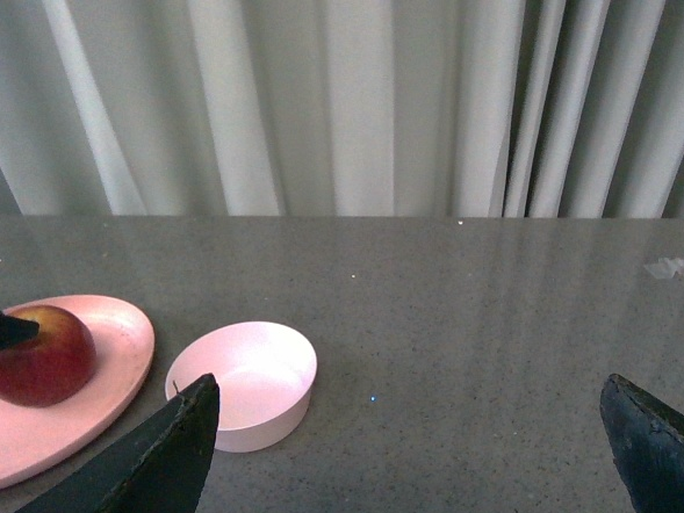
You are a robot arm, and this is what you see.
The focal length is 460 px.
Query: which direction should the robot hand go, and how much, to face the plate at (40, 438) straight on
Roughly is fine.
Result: 271 mm left; 217 mm down
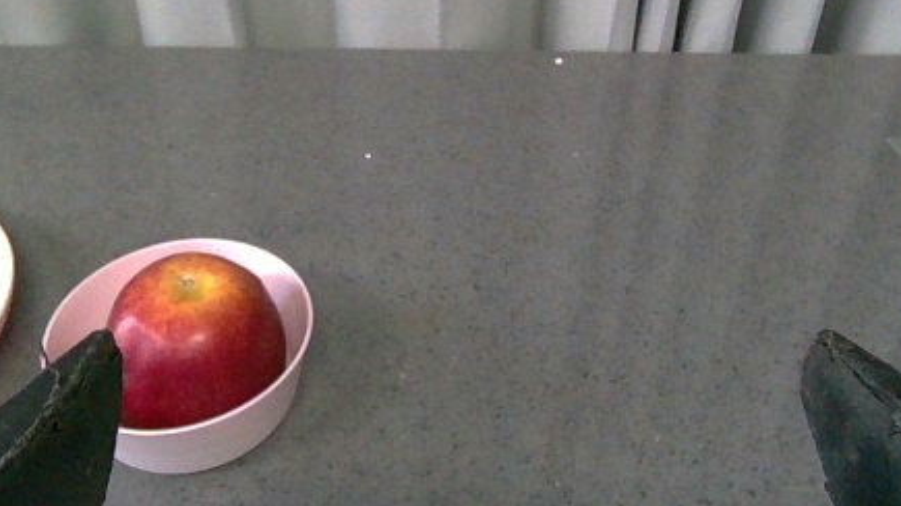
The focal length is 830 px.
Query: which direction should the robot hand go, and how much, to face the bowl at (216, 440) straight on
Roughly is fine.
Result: 83 mm left; 201 mm down
